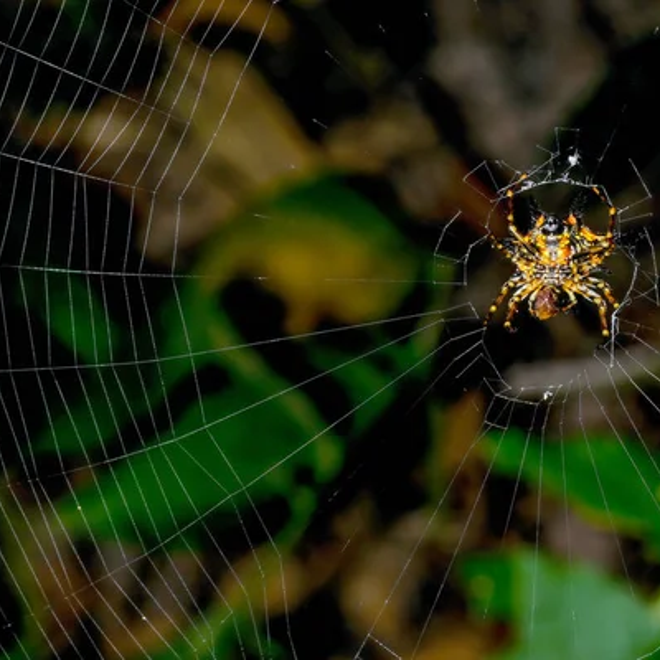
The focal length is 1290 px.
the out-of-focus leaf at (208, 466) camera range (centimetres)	24.2
